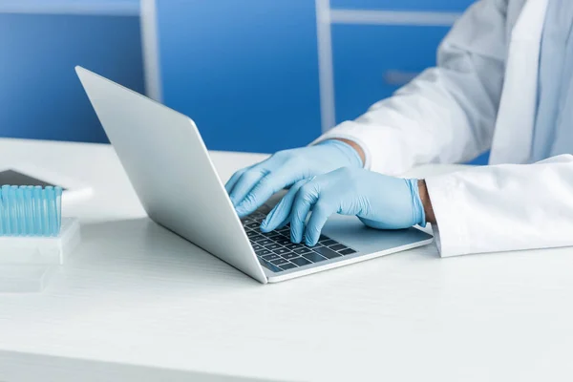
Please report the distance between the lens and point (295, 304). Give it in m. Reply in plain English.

Point (295, 304) lies at roughly 1.33 m from the camera.

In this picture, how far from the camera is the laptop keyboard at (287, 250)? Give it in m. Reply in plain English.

The estimated depth of the laptop keyboard at (287, 250) from the camera is 1.45 m.

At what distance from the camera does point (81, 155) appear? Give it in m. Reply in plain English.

Seen from the camera, point (81, 155) lies at a depth of 1.90 m.

